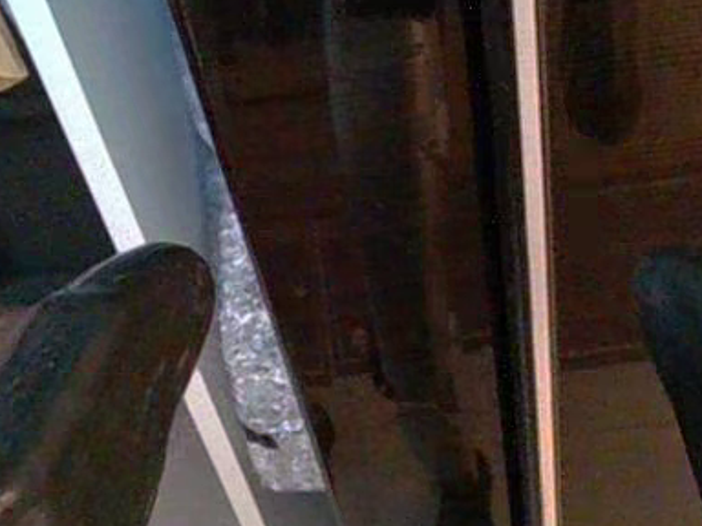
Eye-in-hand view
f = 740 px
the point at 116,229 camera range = 0.382 meters.
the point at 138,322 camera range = 0.079 meters.
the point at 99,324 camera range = 0.074 meters.
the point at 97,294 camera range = 0.079 meters.
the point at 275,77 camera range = 0.129 meters.
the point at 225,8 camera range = 0.122 meters.
